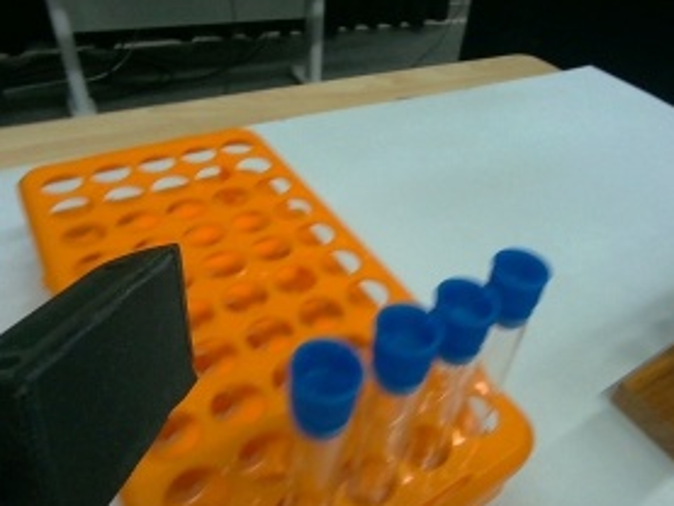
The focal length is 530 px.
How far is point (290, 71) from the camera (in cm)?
202.7
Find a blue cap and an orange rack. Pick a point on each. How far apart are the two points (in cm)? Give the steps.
Blue cap: at (327, 373), depth: about 11.3 cm
Orange rack: at (290, 285), depth: about 22.9 cm
Offset across the image: about 3.3 cm
Depth offset = 22.9 - 11.3 = 11.6 cm
Total distance = sqrt(offset across the image^2 + depth offset^2) = sqrt(3.3^2 + 11.6^2) = 12.1 cm
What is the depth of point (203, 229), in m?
0.245
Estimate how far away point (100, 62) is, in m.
1.828
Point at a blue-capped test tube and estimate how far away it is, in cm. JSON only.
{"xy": [409, 329], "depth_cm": 12.5}
